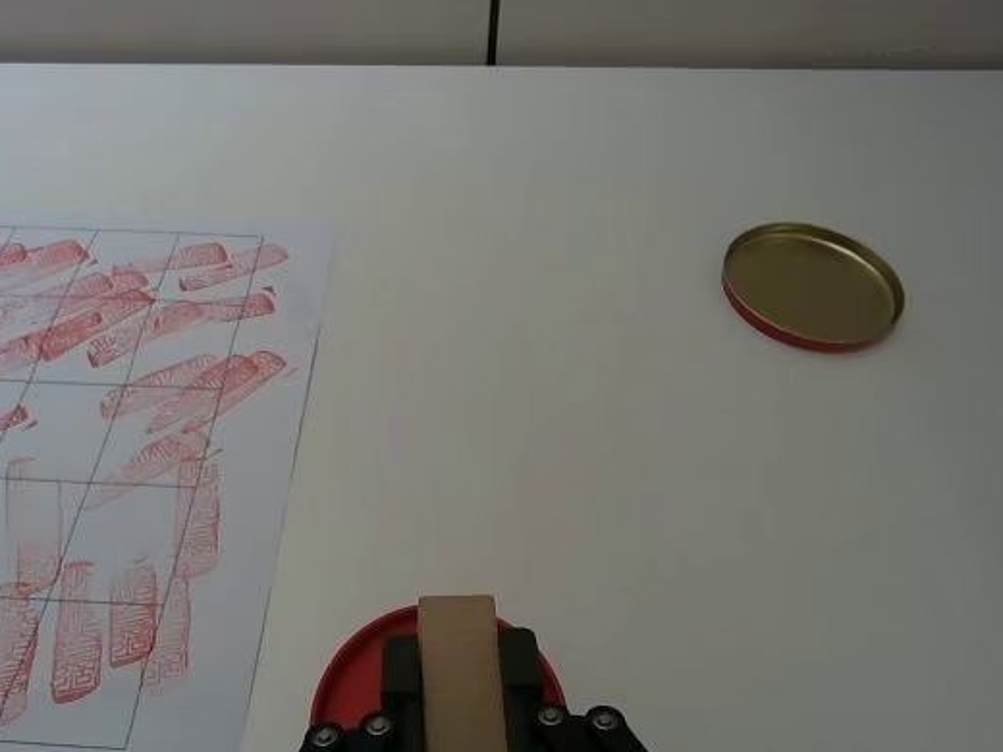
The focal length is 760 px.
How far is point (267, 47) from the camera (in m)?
0.380
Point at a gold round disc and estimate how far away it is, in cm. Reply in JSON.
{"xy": [813, 288], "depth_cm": 30.3}
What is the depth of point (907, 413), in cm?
27.6
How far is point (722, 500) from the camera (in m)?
0.251
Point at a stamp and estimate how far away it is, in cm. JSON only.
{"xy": [461, 741], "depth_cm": 14.8}
